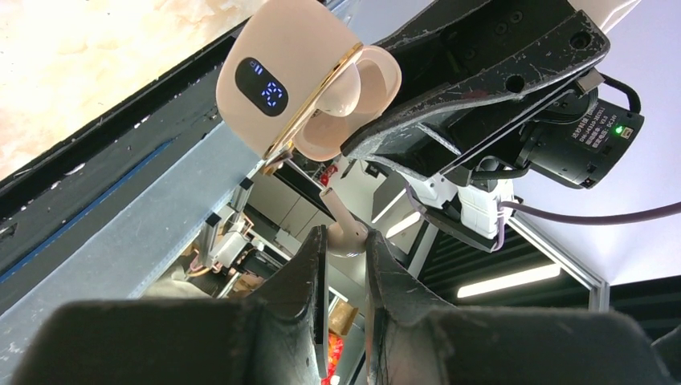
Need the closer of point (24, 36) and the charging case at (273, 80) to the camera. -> The charging case at (273, 80) is closest.
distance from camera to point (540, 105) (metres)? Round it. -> It's 0.18 m away.
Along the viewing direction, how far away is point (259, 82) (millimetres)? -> Around 109 mm.
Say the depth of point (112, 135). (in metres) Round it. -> 0.28 m, roughly.
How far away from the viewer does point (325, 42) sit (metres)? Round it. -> 0.10 m or so.
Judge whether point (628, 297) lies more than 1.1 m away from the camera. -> yes
